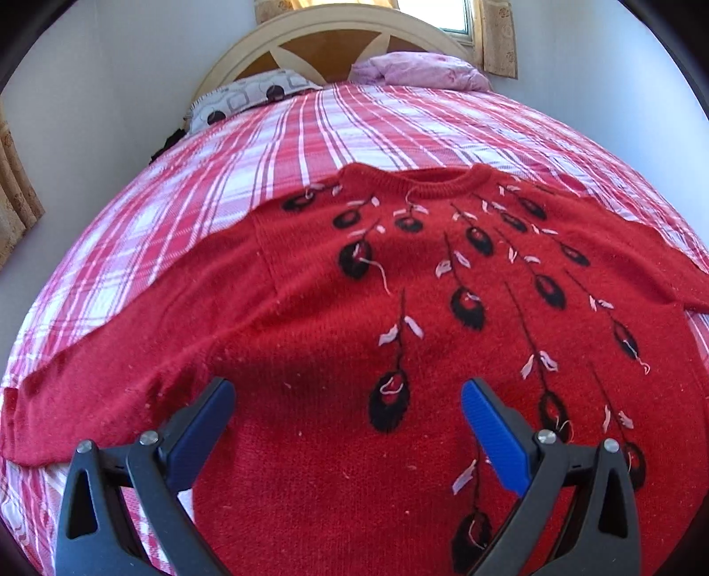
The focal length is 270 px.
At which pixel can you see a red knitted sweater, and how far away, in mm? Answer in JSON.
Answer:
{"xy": [309, 310], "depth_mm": 145}

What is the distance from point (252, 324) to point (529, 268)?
179mm

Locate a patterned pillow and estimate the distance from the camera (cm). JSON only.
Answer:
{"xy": [252, 95], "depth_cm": 84.5}

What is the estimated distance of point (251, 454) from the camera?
0.10 metres

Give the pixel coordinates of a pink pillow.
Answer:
(421, 71)

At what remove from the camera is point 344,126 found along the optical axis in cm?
43.4

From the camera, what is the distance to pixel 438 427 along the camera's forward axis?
105 millimetres

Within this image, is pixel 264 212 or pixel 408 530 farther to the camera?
pixel 264 212

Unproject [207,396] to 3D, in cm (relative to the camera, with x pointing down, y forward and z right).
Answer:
(3.6, 8.8, -5.2)

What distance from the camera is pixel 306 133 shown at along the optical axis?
43.5 centimetres

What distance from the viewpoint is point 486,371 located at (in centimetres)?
11.7

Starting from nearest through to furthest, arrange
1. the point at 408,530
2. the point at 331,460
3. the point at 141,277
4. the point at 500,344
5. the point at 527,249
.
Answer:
the point at 408,530 → the point at 331,460 → the point at 500,344 → the point at 527,249 → the point at 141,277

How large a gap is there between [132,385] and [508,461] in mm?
205

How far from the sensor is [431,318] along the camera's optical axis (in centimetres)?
14.0

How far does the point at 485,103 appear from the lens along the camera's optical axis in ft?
2.03

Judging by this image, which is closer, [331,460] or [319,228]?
[331,460]

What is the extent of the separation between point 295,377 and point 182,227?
24.6cm

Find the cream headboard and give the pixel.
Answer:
[328,22]

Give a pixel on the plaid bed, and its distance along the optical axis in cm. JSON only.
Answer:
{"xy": [309, 132], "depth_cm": 43.1}

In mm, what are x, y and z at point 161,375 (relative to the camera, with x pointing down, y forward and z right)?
(40, 119, -101)

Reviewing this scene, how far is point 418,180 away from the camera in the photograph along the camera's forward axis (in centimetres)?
23.4

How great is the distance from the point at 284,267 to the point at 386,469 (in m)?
0.14
